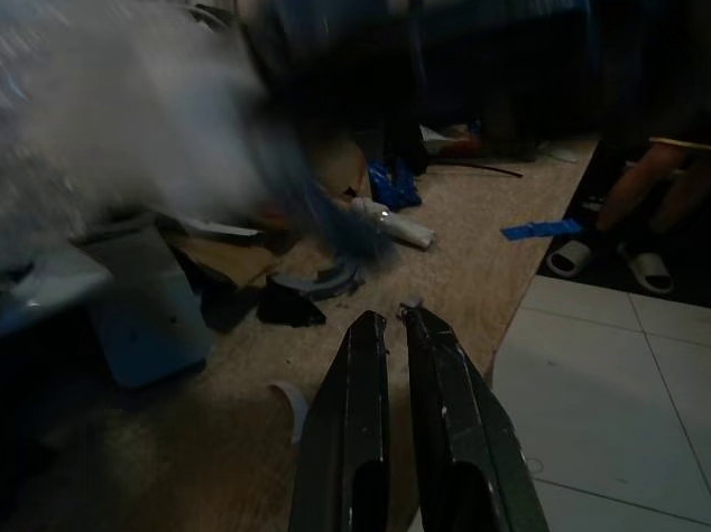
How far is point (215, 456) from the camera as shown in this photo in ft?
0.671

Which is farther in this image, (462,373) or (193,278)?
(193,278)

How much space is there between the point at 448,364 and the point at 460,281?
0.257m

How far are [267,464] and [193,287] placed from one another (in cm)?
10.5

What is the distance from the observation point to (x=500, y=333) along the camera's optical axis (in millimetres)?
291

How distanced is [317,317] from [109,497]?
13.8 cm

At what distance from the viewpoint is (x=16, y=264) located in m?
0.176

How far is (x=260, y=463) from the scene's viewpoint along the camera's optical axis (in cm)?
20.4

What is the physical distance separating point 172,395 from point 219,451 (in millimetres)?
42

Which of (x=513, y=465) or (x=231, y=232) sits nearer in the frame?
(x=513, y=465)

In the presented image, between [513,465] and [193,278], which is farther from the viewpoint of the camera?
[193,278]

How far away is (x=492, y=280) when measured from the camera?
1.101 feet

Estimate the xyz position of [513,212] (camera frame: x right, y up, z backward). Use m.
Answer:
(0.147, 0.050, -0.422)

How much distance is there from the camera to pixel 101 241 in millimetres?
226

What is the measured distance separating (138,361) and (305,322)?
0.317 ft

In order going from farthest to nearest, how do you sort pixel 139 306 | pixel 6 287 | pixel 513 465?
pixel 139 306, pixel 6 287, pixel 513 465

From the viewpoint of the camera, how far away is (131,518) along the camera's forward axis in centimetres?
18.1

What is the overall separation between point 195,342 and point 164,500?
2.91 inches

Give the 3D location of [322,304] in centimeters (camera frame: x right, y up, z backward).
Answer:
(-2.1, -2.5, -29.7)

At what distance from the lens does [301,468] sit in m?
0.068

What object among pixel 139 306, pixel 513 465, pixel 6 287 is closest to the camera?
pixel 513 465

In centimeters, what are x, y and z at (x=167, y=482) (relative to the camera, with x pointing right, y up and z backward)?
(-8.0, -9.2, -19.4)

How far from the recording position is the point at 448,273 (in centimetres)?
33.7
